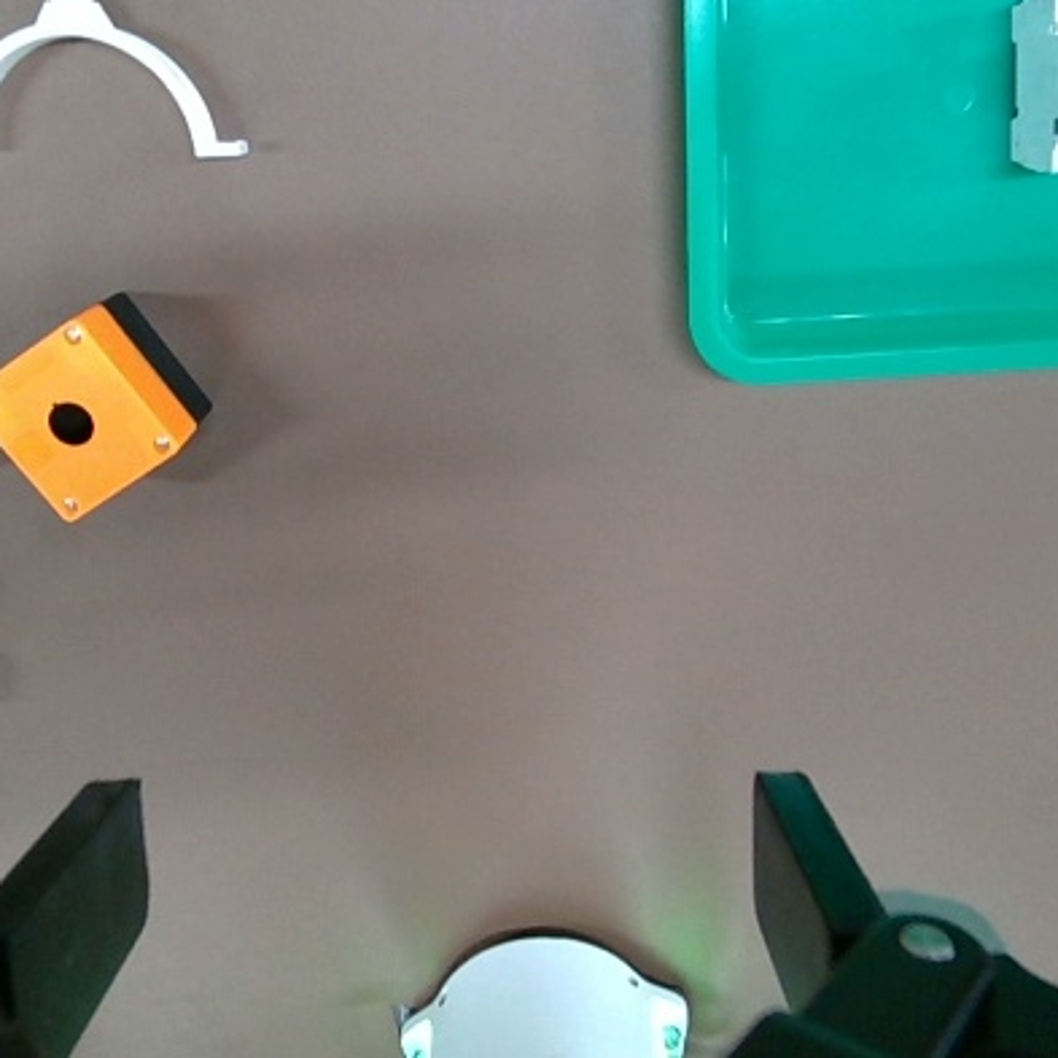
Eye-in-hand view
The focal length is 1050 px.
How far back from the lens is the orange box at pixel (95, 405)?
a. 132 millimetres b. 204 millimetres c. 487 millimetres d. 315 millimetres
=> c
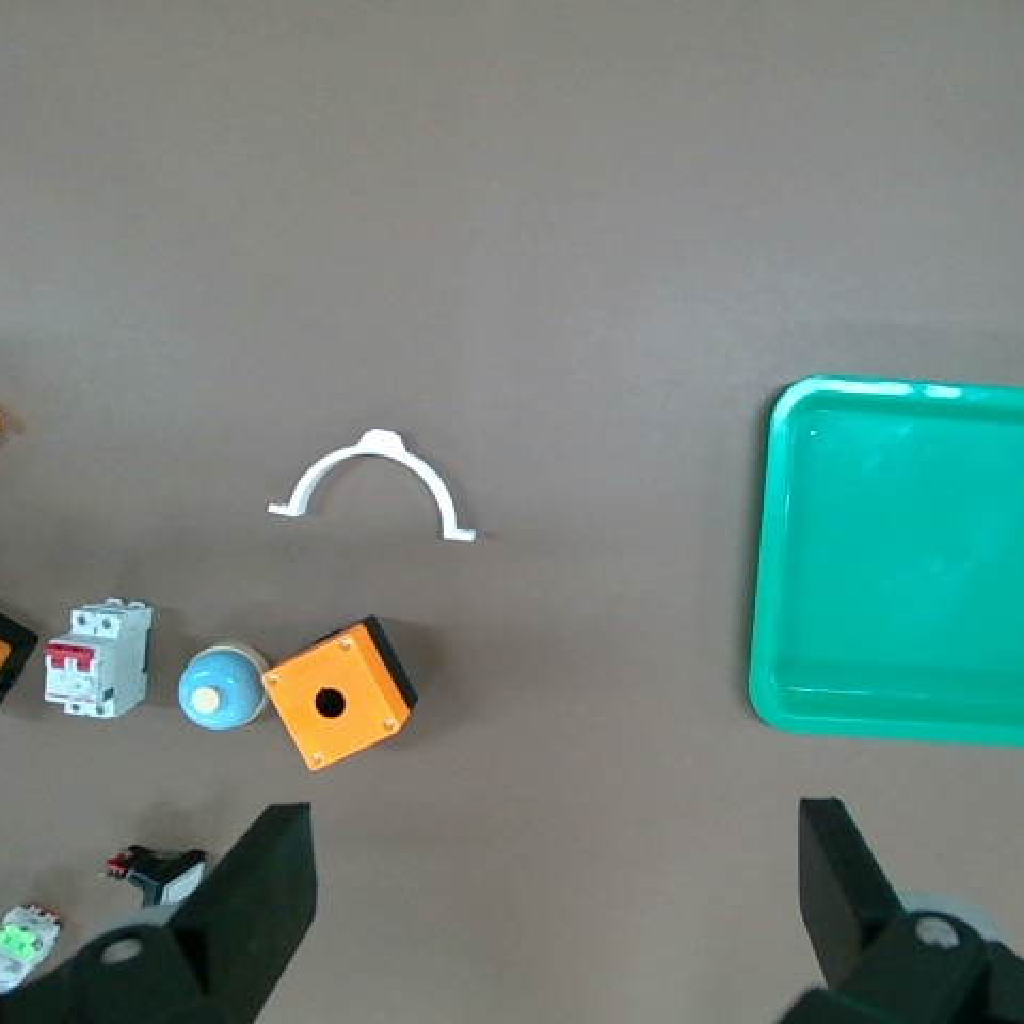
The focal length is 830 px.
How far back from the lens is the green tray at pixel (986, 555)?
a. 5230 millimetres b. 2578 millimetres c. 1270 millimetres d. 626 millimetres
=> d
